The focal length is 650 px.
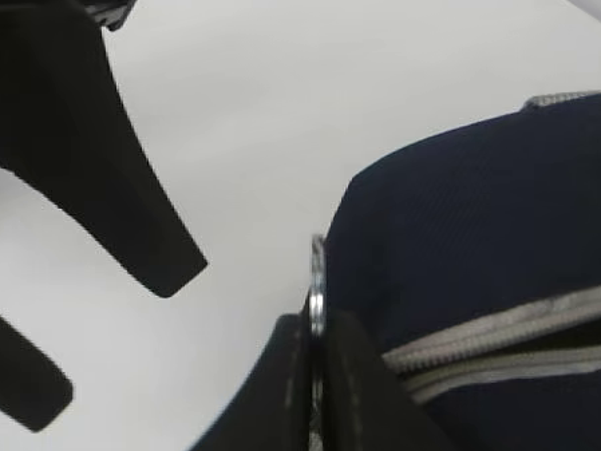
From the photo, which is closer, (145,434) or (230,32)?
(145,434)

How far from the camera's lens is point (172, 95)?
591mm

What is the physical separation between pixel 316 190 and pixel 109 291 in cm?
16.5

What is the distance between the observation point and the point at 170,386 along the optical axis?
405 mm

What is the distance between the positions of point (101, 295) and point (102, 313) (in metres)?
0.02

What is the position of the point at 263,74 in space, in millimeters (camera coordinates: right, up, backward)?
(-34, 138, -598)

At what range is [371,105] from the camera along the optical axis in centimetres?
55.7

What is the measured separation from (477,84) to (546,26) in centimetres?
10.9

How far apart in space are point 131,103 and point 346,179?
215 mm

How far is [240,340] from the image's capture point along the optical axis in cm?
42.1

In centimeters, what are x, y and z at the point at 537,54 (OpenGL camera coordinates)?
(21.0, 15.2, -57.8)

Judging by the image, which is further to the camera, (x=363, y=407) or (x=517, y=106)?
(x=517, y=106)

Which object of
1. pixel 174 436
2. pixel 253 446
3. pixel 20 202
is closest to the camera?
pixel 253 446

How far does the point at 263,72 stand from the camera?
0.60m

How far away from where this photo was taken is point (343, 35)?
0.62 meters

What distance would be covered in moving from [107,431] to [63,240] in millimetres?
161

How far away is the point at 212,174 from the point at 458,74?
23.4 centimetres

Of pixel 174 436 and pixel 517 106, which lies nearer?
pixel 174 436

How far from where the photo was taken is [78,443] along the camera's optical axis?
38.7 centimetres

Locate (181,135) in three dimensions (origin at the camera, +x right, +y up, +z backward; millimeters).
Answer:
(-100, 75, -554)

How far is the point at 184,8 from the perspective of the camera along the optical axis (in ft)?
2.23

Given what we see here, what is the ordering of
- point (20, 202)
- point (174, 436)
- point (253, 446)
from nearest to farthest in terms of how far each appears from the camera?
point (253, 446)
point (174, 436)
point (20, 202)

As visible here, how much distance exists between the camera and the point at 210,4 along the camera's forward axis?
68.1 centimetres
